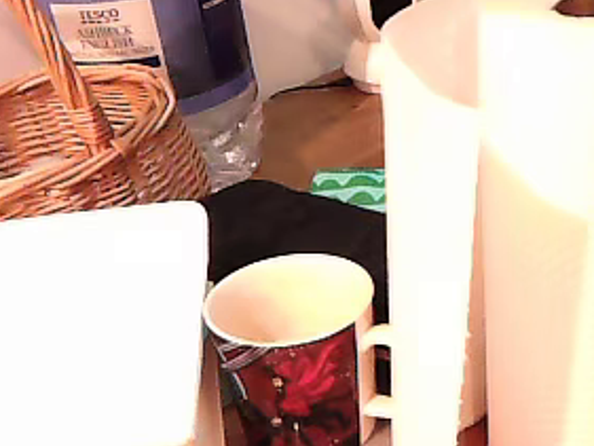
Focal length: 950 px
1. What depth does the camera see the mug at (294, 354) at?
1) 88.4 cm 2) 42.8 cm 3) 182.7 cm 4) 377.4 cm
2)
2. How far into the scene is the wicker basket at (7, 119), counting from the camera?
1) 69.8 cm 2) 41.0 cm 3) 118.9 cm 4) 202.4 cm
1)
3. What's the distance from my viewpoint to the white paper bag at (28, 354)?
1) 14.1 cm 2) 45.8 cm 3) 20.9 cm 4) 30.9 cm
2)
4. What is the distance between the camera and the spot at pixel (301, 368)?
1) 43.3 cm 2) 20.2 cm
1)
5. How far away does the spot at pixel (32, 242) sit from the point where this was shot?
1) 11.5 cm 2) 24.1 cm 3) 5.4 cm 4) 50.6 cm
4)
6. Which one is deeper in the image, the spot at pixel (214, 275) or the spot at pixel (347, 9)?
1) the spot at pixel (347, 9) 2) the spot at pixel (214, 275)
1)
